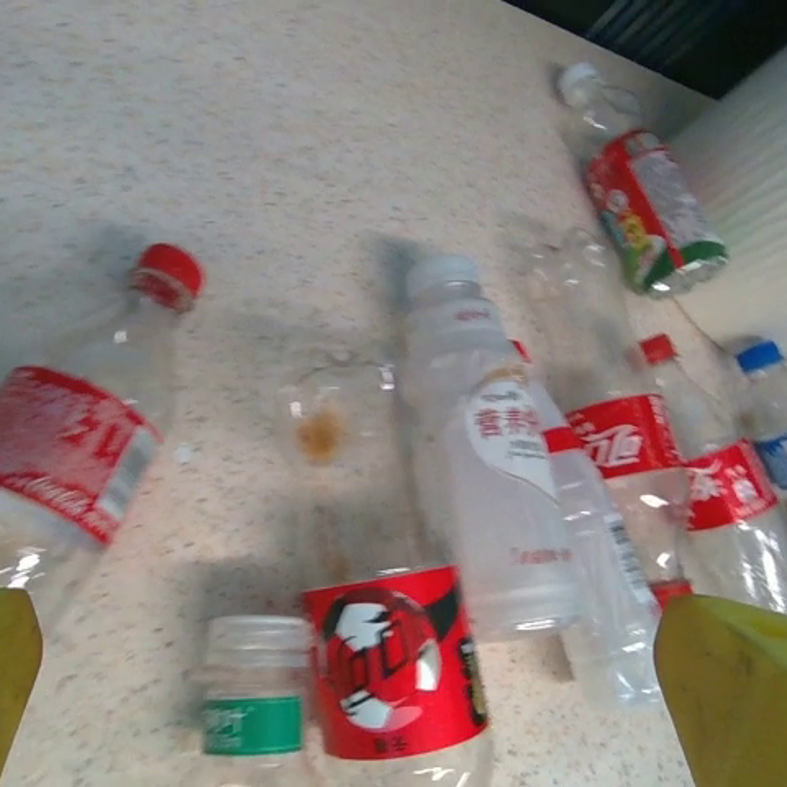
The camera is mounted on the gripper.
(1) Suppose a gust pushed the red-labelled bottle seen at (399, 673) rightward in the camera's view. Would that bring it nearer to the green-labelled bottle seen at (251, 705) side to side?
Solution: no
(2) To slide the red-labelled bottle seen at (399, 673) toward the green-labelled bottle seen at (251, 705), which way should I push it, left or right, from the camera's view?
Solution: left
